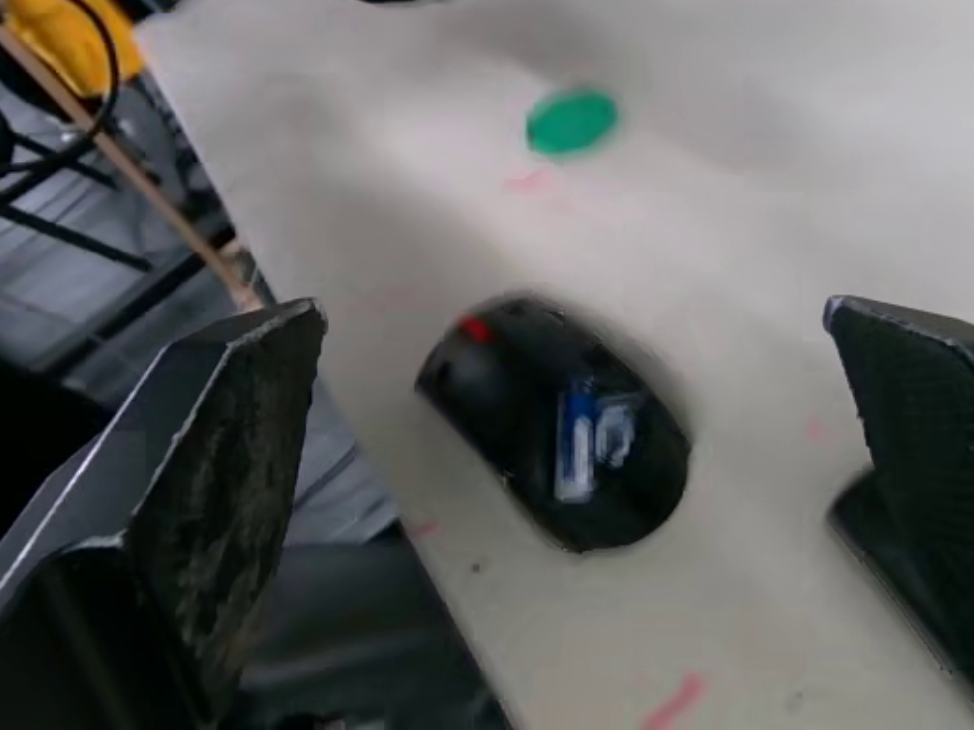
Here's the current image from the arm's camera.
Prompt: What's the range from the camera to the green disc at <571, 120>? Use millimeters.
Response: 342 millimeters

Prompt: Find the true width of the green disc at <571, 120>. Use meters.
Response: 0.044 meters

